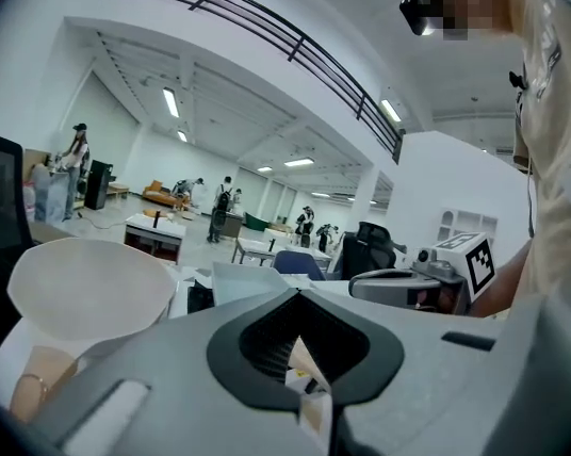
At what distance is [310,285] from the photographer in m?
0.73

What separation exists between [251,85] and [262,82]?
0.19 metres

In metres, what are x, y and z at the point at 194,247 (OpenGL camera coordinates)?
(-1.827, -0.418, -3.057)

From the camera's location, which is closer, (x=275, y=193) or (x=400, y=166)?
(x=400, y=166)

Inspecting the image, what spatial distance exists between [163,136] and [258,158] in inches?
129.67

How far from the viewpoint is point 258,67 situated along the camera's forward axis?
1289mm

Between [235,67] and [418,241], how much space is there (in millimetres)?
3741

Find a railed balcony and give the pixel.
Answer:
(260, 22)

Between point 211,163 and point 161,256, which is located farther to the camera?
point 211,163

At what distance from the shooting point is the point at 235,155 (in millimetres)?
5002

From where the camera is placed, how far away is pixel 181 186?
480.7 centimetres

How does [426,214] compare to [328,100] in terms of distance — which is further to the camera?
[426,214]

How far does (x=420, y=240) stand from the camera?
231.0 centimetres

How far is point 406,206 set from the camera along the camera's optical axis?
2.61 meters

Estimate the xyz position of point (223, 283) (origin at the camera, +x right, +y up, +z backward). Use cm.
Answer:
(-12.3, -11.1, -30.5)

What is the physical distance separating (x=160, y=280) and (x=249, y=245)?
5.698 ft

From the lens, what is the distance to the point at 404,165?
8.932 feet

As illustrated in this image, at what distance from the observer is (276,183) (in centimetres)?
525.2
